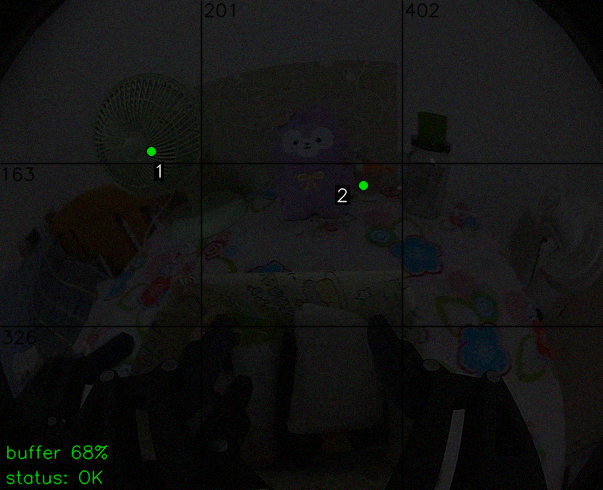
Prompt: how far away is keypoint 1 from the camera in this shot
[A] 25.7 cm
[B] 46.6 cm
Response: [A]

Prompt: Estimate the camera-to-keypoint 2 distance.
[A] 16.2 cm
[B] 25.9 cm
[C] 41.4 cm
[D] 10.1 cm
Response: [C]

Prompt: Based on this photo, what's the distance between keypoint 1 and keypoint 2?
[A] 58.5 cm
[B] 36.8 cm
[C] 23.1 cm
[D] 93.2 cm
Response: [B]

